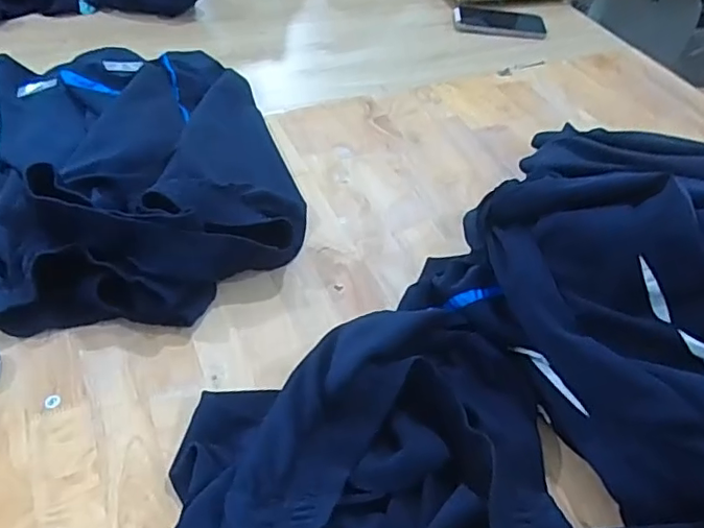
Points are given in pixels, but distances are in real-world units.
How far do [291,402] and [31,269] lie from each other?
10.90 inches

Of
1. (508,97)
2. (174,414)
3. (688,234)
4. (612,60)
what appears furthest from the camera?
(612,60)

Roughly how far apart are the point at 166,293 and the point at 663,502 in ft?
1.403

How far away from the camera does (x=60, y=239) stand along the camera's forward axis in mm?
535

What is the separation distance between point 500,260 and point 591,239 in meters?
0.079

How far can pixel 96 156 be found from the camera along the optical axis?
652 mm

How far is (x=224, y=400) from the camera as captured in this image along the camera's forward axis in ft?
1.644

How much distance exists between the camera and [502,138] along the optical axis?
2.636 ft

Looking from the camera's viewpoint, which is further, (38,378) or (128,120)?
(128,120)

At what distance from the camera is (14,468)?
0.464 m

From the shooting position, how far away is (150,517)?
450mm

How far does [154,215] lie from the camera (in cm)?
52.6

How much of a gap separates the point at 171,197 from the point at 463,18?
73.4 centimetres

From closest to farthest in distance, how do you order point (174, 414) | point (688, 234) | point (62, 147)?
point (688, 234), point (174, 414), point (62, 147)

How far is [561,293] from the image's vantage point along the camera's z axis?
503 millimetres

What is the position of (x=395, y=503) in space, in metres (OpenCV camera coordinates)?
(0.033, 0.180, 0.451)

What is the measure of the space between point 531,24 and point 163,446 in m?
0.928

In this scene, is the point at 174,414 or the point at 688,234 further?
the point at 174,414

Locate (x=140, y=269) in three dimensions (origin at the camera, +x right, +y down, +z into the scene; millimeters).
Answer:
(-190, 5, 527)

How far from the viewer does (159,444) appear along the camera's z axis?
0.487m

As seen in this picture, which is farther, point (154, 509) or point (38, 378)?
point (38, 378)

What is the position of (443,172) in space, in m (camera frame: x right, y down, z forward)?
(0.116, -0.117, 0.751)

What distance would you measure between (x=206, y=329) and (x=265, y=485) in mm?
192
